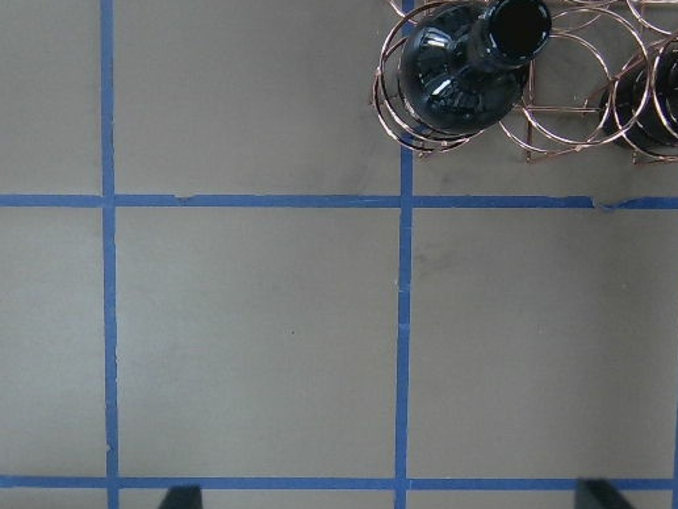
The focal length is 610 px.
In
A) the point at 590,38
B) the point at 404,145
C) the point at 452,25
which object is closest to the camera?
the point at 452,25

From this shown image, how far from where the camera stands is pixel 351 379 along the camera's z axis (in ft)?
1.675

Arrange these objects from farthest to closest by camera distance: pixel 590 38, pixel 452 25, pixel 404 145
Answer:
pixel 590 38 → pixel 404 145 → pixel 452 25

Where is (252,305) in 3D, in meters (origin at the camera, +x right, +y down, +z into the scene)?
(-0.072, 0.043, 0.508)

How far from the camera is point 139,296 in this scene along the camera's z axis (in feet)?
1.668

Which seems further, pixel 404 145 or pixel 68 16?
pixel 68 16

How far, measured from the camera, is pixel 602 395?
50.9 centimetres

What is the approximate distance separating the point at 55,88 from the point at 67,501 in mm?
348

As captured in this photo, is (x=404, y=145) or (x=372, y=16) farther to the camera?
(x=372, y=16)

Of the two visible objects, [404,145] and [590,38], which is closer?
[404,145]

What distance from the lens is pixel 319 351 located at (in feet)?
1.671

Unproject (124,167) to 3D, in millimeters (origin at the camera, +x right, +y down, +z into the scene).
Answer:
(-177, -71, 503)

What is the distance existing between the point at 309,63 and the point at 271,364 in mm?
250

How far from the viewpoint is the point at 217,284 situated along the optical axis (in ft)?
1.664

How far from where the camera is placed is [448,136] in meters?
0.378

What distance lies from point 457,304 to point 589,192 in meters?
0.142

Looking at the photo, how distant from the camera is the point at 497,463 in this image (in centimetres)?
51.3

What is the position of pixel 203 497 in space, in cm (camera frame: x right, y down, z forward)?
(-11.7, 20.9, 51.7)

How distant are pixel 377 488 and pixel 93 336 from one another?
0.895ft

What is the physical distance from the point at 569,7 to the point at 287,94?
0.239 meters

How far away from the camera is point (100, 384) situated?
1.683 ft

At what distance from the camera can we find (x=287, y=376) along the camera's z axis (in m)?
0.511

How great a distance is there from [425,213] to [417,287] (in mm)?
61
